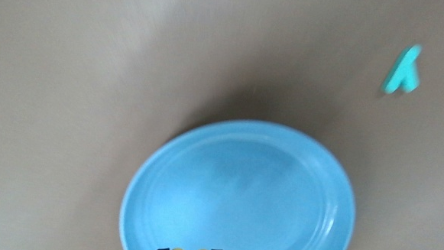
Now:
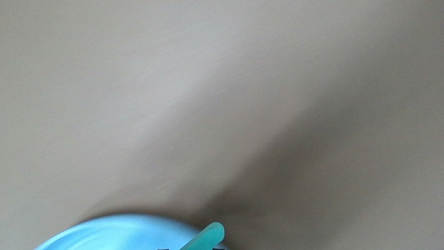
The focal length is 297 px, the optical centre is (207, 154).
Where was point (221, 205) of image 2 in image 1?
[313, 101]
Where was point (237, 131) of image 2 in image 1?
[331, 23]
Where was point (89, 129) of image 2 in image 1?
[182, 36]
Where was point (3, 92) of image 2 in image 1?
[88, 5]
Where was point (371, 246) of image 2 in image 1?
out of view
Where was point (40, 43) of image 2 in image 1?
out of view
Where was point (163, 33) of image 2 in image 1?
out of view
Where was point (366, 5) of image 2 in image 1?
out of view
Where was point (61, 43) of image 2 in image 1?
out of view
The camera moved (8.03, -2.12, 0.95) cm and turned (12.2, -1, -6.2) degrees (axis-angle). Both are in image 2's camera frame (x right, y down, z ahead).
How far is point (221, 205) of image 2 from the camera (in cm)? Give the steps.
Same point in image 1: (313, 101)
Lens distortion: small
Corrected for the turn = (313, 101) rotated by (-12.2, 1, 6.2) degrees = (319, 176)
Shift in x = 319 - 221 = 98 px
Pixels from centre = 319 - 207 = 112 px
Depth = (focal length · move right - pixels from centre · move ahead) / shift = (297 · 8.03 - 112 · 0.95) / 98 = (2384.91 - 106.4) / 98 = 2278.51 / 98 = 23.3 cm
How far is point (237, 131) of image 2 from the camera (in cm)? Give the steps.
Same point in image 1: (331, 23)
Lens distortion: small
Corrected for the turn = (331, 23) rotated by (-12.2, 1, 6.2) degrees = (339, 106)
Shift in x = 339 - 237 = 102 px
Pixels from centre = 339 - 207 = 132 px
Depth = (focal length · move right - pixels from centre · move ahead) / shift = (297 · 8.03 - 132 · 0.95) / 102 = (2384.91 - 125.4) / 102 = 2259.51 / 102 = 22.2 cm
